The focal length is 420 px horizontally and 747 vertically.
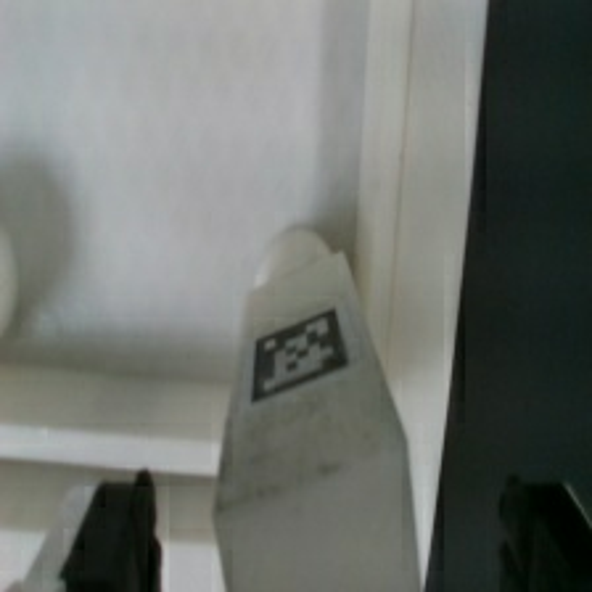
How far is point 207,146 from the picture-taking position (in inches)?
5.53

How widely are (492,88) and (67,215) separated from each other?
0.483ft

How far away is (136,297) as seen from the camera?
147 millimetres

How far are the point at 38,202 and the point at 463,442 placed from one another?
16.3 cm

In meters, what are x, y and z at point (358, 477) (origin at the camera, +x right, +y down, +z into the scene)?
(0.009, 0.017, 0.066)

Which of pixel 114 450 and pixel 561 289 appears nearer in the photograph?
pixel 114 450

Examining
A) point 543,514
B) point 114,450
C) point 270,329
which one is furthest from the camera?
point 114,450

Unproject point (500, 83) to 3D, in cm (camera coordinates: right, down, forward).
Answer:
(6.9, -4.1, 14.5)

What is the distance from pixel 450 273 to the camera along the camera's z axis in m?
0.125

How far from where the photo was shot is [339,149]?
14.3 cm

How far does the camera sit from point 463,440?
0.166m

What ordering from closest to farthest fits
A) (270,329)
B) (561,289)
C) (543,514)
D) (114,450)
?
1. (543,514)
2. (270,329)
3. (114,450)
4. (561,289)

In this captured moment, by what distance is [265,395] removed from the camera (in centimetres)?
8.5

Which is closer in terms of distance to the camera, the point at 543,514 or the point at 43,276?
the point at 543,514

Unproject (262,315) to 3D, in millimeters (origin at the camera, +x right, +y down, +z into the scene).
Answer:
(-10, 4, 110)

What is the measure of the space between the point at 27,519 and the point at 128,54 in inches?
3.43

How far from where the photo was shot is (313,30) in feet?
0.447

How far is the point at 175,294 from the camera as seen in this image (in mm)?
148

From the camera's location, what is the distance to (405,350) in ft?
0.423

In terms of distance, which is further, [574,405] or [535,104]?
[574,405]

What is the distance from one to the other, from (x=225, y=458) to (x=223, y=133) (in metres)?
0.081

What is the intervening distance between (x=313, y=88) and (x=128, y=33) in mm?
60

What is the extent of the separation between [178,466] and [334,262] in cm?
6.1
